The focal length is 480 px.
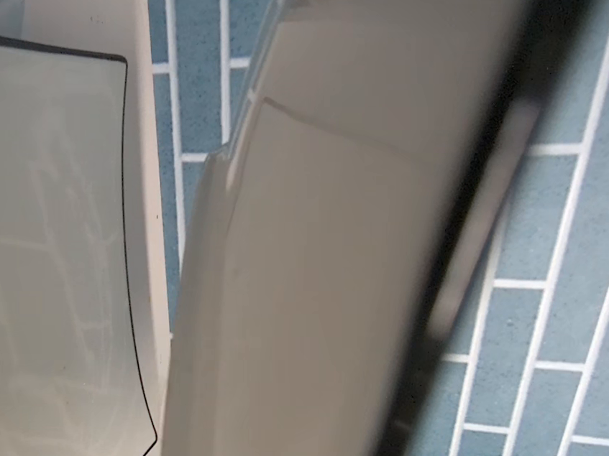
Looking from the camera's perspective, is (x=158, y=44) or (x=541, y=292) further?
(x=541, y=292)

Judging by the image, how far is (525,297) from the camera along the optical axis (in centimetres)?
42.4

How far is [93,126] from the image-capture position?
260mm

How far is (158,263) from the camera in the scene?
1.226ft

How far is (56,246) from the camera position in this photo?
0.708 feet

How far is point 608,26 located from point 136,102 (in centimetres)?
30.0

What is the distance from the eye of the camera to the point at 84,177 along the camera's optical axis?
0.808 feet

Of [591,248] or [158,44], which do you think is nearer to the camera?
[158,44]

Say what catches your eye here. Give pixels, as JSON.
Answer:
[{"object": "held plate", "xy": [298, 301]}]

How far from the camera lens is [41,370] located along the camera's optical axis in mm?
198

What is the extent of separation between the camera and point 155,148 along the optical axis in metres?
0.364

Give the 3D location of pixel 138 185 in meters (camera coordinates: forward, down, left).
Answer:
(0.328, -0.027, 0.116)

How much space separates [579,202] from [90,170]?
34.0 cm

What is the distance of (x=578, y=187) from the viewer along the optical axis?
1.334 feet

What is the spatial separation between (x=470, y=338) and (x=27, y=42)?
378 mm

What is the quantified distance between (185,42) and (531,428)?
1.346 ft

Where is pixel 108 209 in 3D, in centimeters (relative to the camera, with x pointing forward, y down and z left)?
(27.7, -1.1, 11.7)
